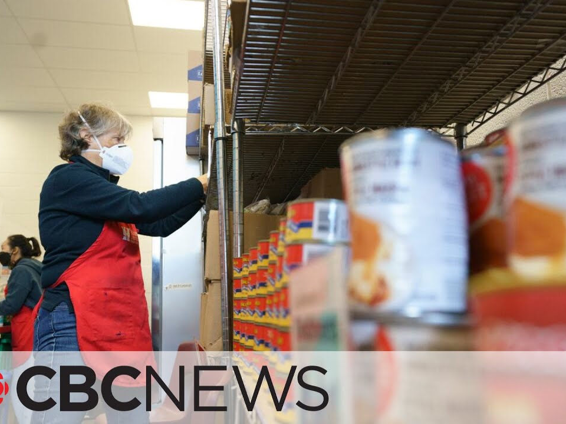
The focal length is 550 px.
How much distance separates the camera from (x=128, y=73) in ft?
18.0

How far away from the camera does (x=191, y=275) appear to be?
404 centimetres

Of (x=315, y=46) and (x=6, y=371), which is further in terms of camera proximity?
(x=6, y=371)

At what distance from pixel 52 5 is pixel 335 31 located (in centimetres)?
373

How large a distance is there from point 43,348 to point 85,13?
3.24 m

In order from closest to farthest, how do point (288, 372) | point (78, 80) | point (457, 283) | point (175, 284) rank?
point (457, 283), point (288, 372), point (175, 284), point (78, 80)

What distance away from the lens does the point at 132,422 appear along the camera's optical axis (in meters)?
1.93

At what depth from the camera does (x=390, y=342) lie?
428 mm

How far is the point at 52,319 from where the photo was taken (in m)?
1.84

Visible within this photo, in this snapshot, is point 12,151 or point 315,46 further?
point 12,151

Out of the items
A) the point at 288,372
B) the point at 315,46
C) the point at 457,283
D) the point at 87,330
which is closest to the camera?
the point at 457,283

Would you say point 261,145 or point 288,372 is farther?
point 261,145

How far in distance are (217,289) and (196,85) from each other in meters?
1.50

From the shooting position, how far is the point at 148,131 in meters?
6.71

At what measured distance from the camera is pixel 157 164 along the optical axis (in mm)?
4132

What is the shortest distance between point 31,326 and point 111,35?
7.89 ft

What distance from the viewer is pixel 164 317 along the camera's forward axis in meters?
3.99

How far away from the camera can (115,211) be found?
6.10ft

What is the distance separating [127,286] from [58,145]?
203 inches

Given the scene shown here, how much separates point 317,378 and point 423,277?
0.17 m

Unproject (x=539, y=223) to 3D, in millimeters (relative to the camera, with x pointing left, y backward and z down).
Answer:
(-170, -355, 8)

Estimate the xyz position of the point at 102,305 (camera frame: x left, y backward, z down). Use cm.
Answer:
(59, -185, 31)

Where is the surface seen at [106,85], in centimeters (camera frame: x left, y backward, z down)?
(181, -579, -130)
